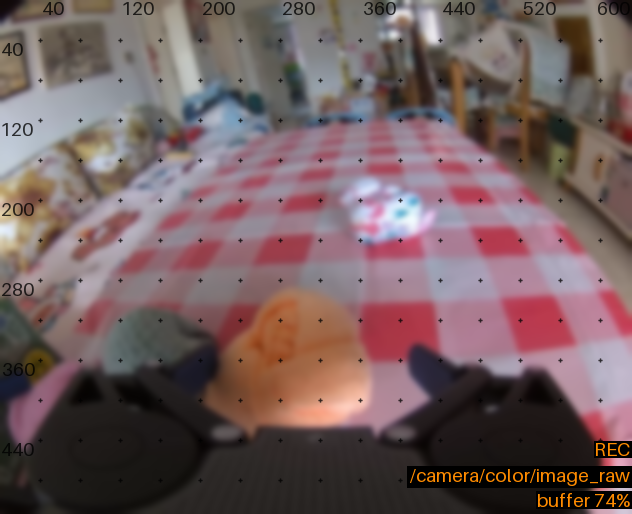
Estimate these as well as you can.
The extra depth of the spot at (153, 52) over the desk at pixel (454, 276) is 61.9 inches.
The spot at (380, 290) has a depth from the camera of 8.7 inches.
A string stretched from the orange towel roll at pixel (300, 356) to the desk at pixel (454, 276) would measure 6.5 inches.
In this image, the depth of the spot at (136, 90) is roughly 55.0 inches.
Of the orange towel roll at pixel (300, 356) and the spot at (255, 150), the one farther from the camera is the spot at (255, 150).
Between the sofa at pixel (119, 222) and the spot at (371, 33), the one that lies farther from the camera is the spot at (371, 33).
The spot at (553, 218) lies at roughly 9.9 inches from the camera.
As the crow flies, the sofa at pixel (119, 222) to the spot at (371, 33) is 150.0 inches.
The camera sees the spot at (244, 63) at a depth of 121.6 inches.
